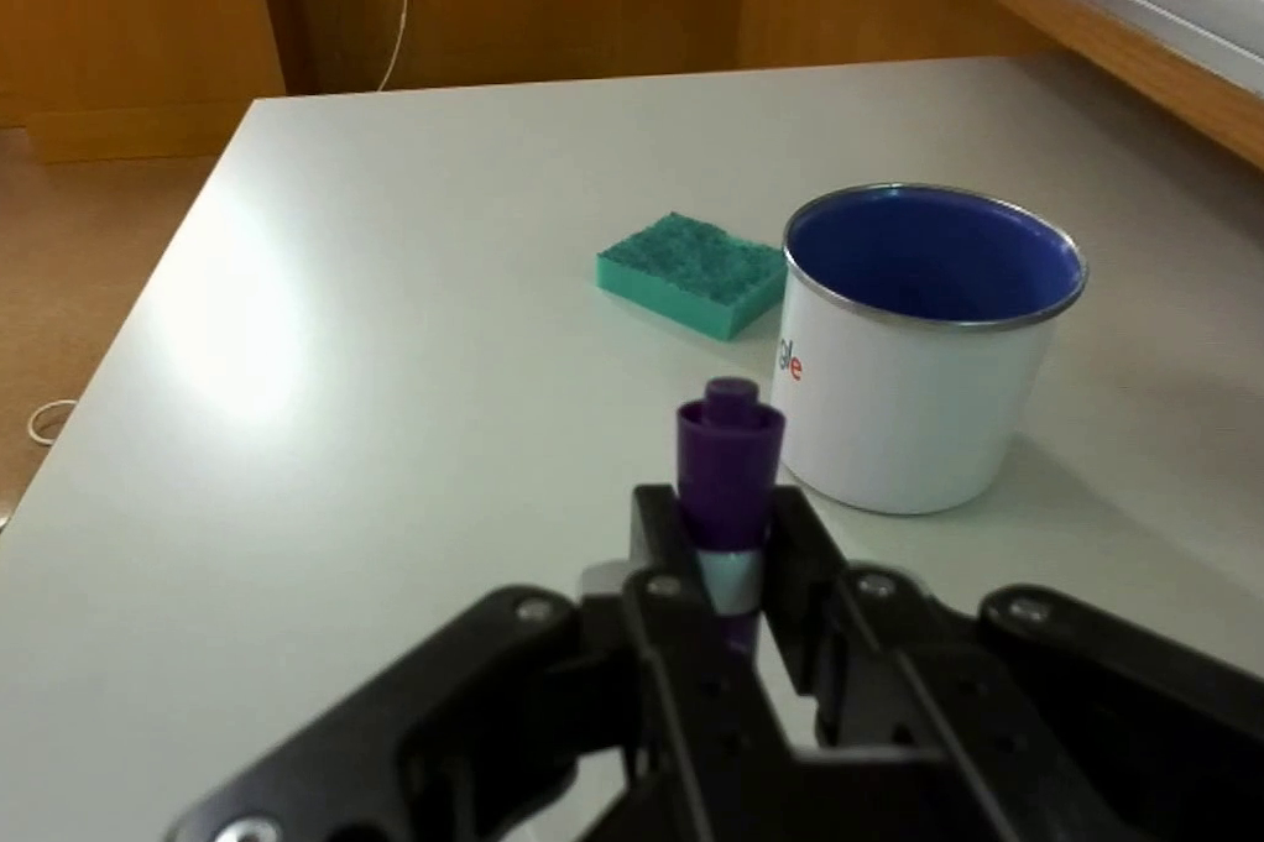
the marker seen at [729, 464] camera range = 15.4cm
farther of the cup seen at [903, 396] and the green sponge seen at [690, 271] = the green sponge
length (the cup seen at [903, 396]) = 13.0cm
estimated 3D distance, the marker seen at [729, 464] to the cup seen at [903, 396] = 18.1cm
